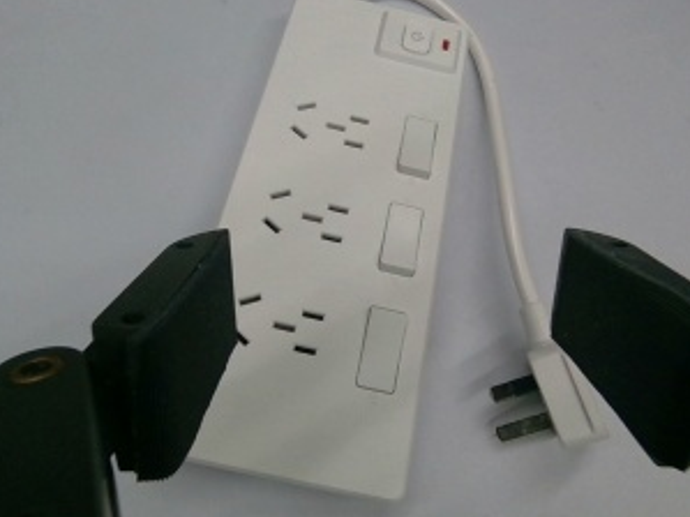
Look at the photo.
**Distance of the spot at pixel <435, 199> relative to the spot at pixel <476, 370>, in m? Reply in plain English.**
The spot at pixel <476, 370> and the spot at pixel <435, 199> sit about 0.071 metres from each other.

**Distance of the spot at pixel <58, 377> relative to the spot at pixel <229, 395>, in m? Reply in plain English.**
The spot at pixel <229, 395> and the spot at pixel <58, 377> sit about 0.104 metres from each other.

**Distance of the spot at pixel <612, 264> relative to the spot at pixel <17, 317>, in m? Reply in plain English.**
The spot at pixel <17, 317> and the spot at pixel <612, 264> sit about 0.205 metres from each other.

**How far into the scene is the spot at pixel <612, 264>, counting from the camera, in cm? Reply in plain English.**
The z-distance from the camera to the spot at pixel <612, 264> is 8.7 centimetres.

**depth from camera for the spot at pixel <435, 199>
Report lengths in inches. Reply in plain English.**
The spot at pixel <435, 199> lies at roughly 7.9 inches from the camera.

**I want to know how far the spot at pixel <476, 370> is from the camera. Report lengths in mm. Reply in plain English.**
The z-distance from the camera to the spot at pixel <476, 370> is 202 millimetres.

